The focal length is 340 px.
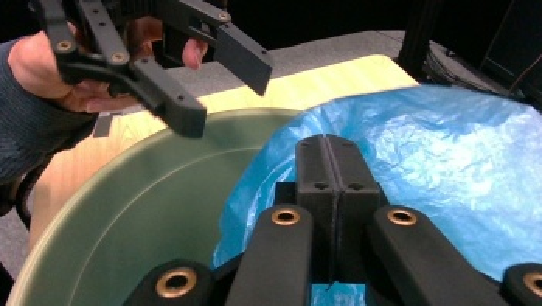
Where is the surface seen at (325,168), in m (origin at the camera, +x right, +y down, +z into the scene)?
(0.015, 0.004, 0.090)

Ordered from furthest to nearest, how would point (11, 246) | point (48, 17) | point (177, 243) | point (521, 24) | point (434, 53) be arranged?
point (434, 53) > point (521, 24) > point (11, 246) > point (177, 243) > point (48, 17)

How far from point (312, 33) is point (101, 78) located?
1.500m

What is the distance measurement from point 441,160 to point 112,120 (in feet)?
1.767

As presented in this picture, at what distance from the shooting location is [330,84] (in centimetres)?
59.3

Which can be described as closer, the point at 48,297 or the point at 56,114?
the point at 48,297

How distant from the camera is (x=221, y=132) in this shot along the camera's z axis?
238mm

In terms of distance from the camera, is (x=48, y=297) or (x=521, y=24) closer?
(x=48, y=297)

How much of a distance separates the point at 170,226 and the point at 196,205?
0.023 m

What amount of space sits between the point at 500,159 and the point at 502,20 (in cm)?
152.1

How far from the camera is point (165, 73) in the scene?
0.157 meters

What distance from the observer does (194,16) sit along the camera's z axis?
198 mm

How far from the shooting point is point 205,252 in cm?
28.2

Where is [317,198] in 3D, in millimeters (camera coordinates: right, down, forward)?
(11, 11, 79)

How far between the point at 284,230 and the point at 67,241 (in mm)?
162

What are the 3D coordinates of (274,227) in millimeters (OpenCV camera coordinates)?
(1, 15, 69)

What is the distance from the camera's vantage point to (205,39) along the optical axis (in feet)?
0.668

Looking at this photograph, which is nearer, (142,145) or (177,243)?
(142,145)

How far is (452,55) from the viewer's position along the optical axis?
1588mm

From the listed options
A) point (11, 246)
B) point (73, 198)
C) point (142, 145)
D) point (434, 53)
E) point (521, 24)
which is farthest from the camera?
point (434, 53)

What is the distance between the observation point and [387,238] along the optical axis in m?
0.065

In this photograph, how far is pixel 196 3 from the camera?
196 millimetres

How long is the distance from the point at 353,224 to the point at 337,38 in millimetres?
1711
